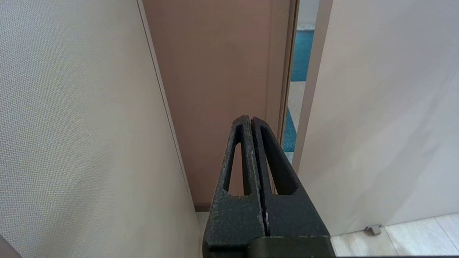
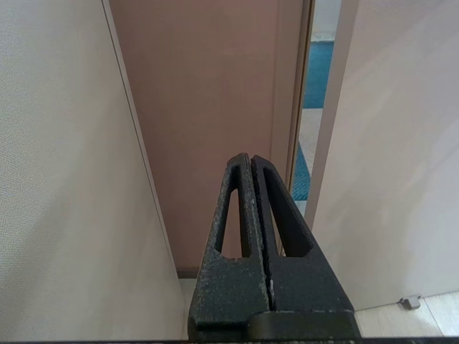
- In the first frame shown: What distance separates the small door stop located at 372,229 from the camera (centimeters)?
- ~86.2 centimetres
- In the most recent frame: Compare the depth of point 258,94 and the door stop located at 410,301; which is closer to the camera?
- point 258,94
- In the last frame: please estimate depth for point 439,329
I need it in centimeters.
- ~83.9 centimetres
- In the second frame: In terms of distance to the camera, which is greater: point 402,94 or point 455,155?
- point 455,155
